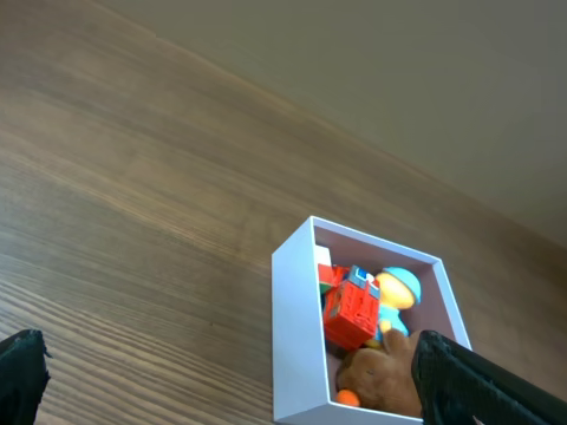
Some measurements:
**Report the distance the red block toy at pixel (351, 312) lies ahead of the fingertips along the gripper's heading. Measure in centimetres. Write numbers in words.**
Twenty-four centimetres.

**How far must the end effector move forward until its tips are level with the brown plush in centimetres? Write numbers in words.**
Nineteen centimetres.

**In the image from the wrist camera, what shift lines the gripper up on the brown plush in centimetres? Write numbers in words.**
Fourteen centimetres right and twenty-three centimetres down.

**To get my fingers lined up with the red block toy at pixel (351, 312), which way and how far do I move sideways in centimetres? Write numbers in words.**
Twelve centimetres right.

